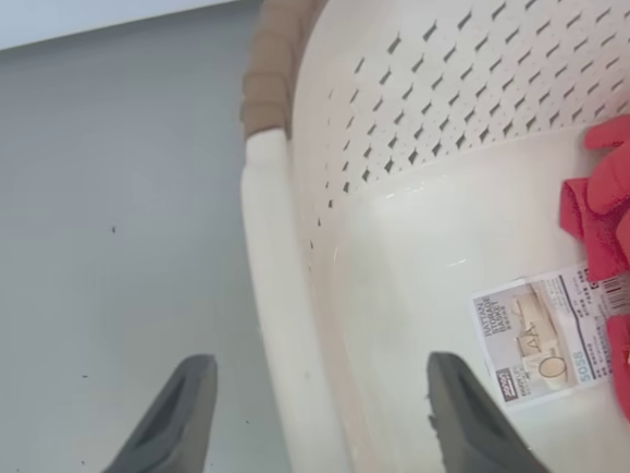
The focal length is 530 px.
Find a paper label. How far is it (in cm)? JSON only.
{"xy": [543, 315], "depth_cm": 25.2}
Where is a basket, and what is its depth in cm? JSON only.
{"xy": [470, 32], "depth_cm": 17.2}
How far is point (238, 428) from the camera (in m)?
0.242
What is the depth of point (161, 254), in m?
0.247
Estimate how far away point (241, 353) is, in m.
0.245
